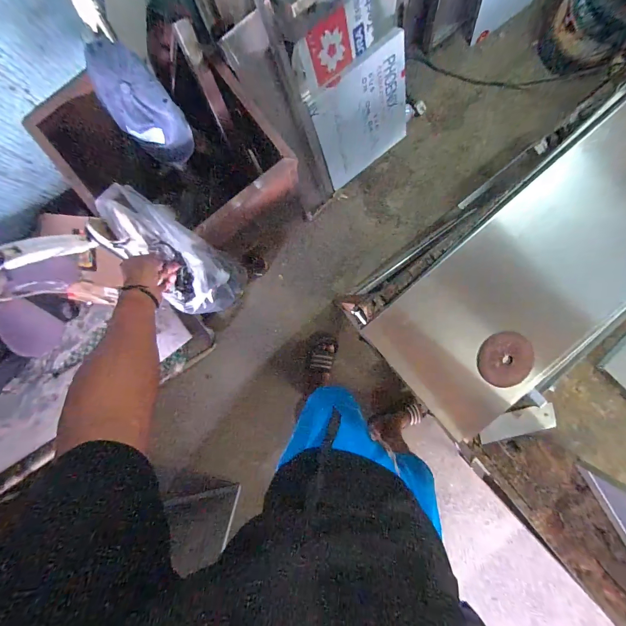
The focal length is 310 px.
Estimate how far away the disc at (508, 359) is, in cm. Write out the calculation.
Opposite edges: (476, 360), (534, 360)
Actual size ~ 9.4 cm
Apparent size = 534 - 476 = 58 px
Distance from the camera = focal length * actual size / apparent size = 310 * 9.4 / 58 = 50.2 cm
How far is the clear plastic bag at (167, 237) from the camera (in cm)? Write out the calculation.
Opposite edges: (96, 199), (232, 305)
Actual size ~ 39.8 cm
Apparent size = sqrt((232 - 96)**2 + (305 - 199)**2) = 172 px
Distance from the camera = focal length * actual size / apparent size = 310 * 39.8 / 172 = 71.7 cm
